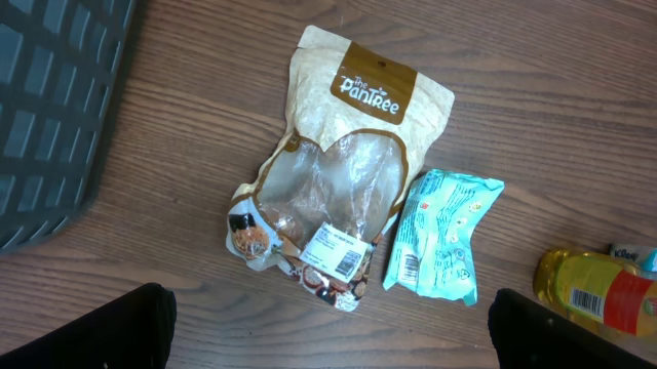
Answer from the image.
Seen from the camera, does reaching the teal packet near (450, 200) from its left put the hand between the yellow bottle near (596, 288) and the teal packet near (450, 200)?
no

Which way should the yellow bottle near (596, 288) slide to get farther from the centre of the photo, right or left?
right

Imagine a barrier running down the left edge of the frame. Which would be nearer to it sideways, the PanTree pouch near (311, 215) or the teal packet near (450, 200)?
the PanTree pouch

